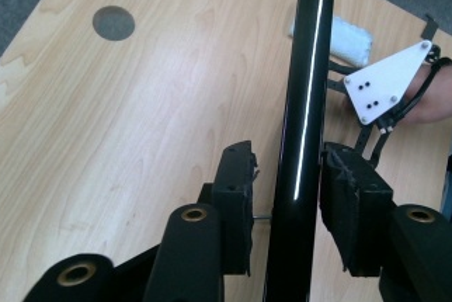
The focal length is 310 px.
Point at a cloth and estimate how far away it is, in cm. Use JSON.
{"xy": [350, 45], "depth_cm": 45.0}
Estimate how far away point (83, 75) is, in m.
0.359
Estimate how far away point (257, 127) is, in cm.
40.1
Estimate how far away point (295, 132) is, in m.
0.111
